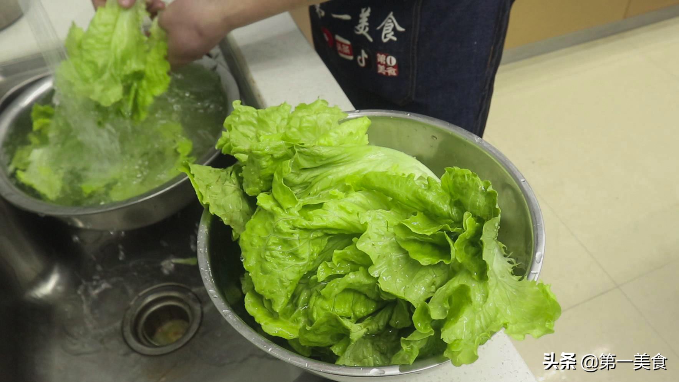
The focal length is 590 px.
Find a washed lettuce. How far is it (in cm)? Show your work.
Position in the image: (363, 244)
Edges: (187, 165), (537, 336)
Apparent span = √((537 - 187)² + (336 - 165)²) = 390 px
True span ≈ 33.7 cm
Depth = focal length × true span / apparent span = 590 × 33.7 / 390 = 51.0 cm
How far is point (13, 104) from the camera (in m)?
0.810
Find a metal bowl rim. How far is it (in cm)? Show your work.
Position in the image: (390, 367)
Edges: (243, 335), (525, 183)
Apparent span = √((525 - 243)² + (335 - 183)²) = 320 px
True span ≈ 27.1 cm
Depth = focal length × true span / apparent span = 590 × 27.1 / 320 = 50.0 cm
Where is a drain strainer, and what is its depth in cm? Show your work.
Position in the image: (161, 319)
Edges: (125, 341), (197, 298)
Apparent span = √((197 - 125)² + (341 - 298)²) = 84 px
True span ≈ 11.1 cm
Depth = focal length × true span / apparent span = 590 × 11.1 / 84 = 78.0 cm
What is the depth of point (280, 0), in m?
0.726
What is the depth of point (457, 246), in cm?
47.1
